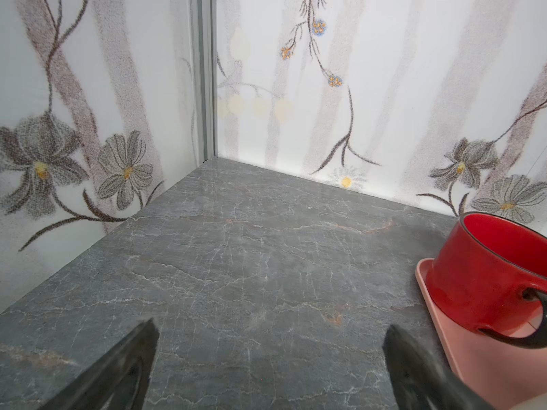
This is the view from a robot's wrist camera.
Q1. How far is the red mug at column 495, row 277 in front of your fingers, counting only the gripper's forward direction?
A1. Around 0.083 metres forward.

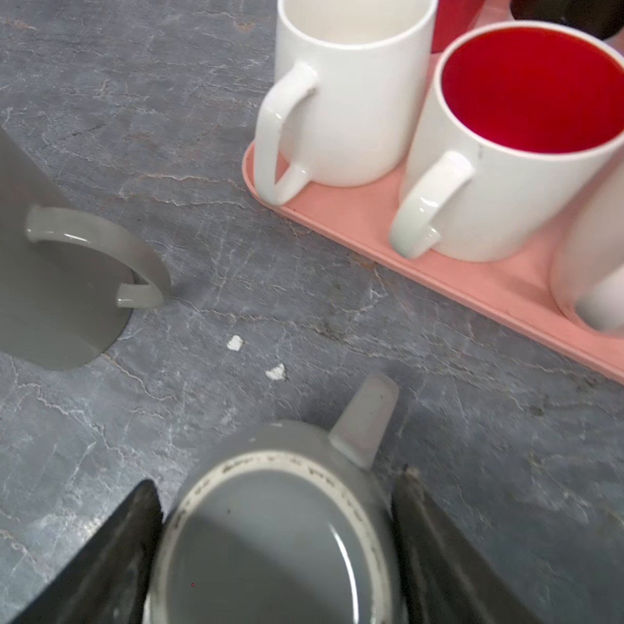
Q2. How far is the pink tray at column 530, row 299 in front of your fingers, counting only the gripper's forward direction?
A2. Around 0.115 metres forward.

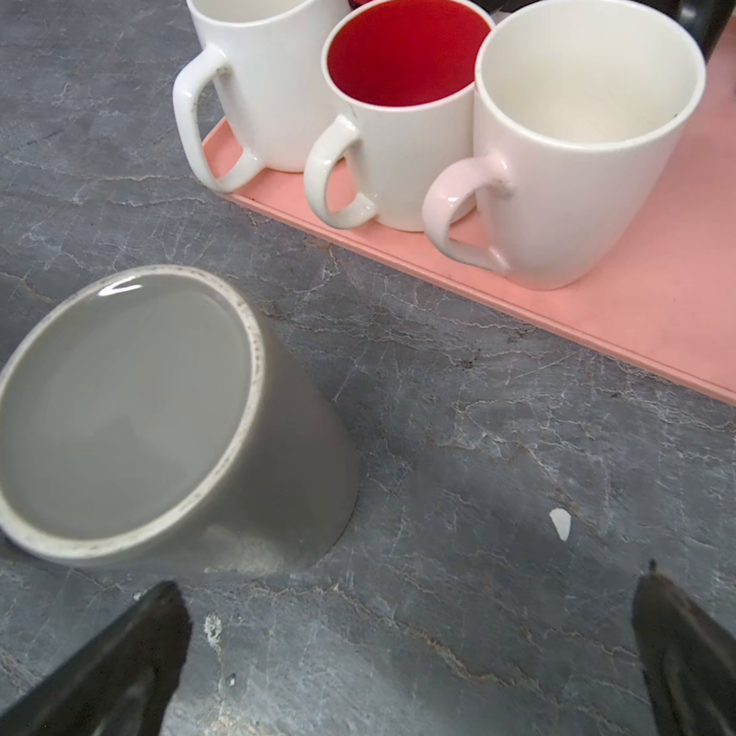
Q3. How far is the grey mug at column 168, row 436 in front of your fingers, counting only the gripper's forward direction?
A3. Around 0.035 metres forward.

